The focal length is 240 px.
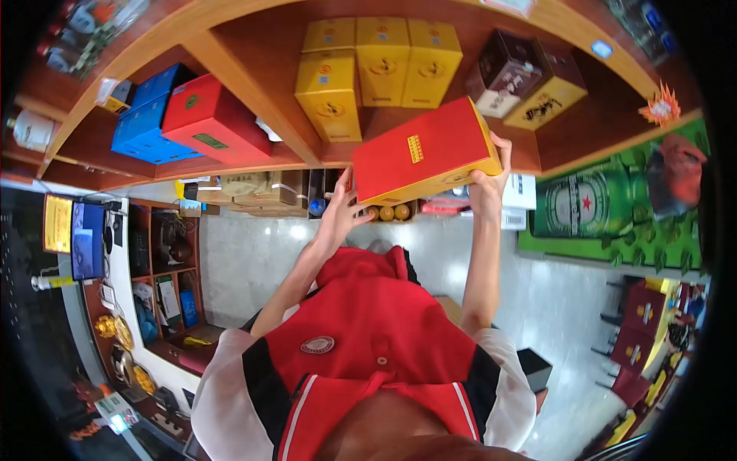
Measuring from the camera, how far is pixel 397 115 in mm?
574

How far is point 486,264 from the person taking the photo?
0.391 metres

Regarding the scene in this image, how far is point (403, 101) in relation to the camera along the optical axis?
0.528m

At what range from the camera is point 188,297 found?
4.865 feet

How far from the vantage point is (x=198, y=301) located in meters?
1.545

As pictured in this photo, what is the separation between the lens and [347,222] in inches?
18.69

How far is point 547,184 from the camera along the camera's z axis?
103.6 centimetres

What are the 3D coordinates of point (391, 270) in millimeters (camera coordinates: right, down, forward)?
(87, 133, 576)

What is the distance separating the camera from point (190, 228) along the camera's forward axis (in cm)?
152.0

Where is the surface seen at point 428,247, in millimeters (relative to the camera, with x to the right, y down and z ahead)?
(509, 214, 1609)

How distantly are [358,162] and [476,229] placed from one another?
0.248 meters

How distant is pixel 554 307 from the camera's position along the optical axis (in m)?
1.393

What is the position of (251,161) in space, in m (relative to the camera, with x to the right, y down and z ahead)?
(-0.273, -0.144, 0.559)

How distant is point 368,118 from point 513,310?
166.3cm
